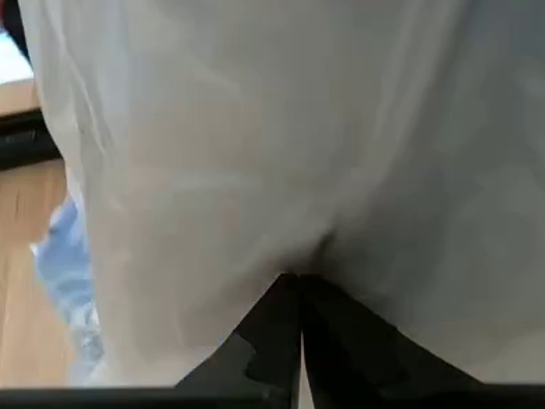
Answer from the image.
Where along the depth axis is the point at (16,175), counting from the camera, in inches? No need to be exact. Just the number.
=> 17
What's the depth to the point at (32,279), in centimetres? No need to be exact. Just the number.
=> 35
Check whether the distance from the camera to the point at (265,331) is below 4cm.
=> no
